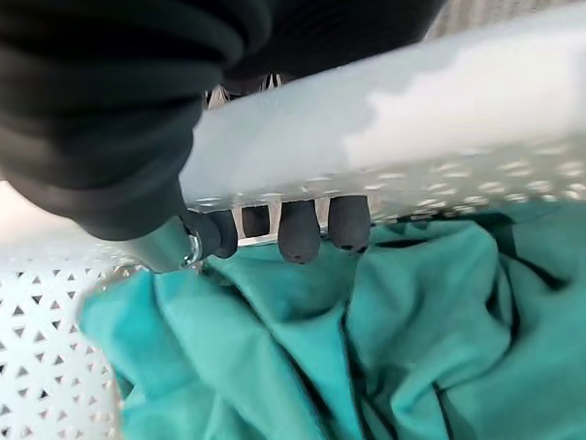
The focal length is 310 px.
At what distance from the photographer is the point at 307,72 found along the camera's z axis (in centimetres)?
7.2

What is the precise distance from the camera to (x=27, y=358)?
0.144 meters

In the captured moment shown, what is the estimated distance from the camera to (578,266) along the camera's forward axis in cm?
11.9

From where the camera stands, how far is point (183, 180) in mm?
74

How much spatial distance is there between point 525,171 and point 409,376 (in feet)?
0.270

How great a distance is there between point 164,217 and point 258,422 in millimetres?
102

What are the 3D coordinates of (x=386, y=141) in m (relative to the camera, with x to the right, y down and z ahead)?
(0.018, -0.015, 0.061)

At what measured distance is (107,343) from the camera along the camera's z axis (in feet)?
0.482

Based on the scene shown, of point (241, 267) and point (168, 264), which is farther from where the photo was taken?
point (241, 267)

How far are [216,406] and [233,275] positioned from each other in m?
0.060

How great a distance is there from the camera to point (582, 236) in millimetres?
120

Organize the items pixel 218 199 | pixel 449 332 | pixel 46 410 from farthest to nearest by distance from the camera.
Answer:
1. pixel 46 410
2. pixel 449 332
3. pixel 218 199

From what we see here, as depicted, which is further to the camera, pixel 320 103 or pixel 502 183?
pixel 502 183

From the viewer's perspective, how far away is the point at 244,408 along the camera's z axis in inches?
4.85

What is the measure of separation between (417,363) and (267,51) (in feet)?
0.386

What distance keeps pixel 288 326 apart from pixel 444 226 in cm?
7.7

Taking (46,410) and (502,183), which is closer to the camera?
(502,183)

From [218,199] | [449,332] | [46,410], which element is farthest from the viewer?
[46,410]

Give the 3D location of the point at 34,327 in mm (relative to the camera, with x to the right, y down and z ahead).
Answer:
(-136, 56, 149)

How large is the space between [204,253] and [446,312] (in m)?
0.096

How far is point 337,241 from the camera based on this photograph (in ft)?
0.329

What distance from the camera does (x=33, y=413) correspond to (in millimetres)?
141

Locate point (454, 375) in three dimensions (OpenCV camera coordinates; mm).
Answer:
(61, 59, 117)
